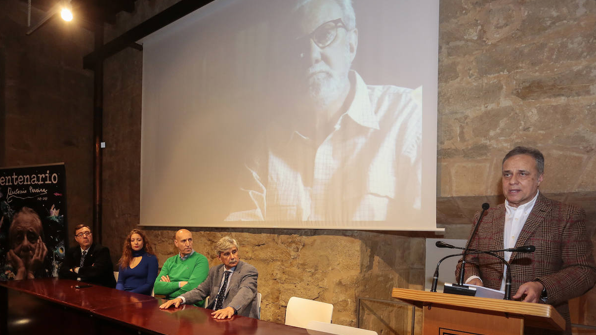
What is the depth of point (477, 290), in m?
1.545
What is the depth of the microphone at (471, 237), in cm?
179.6
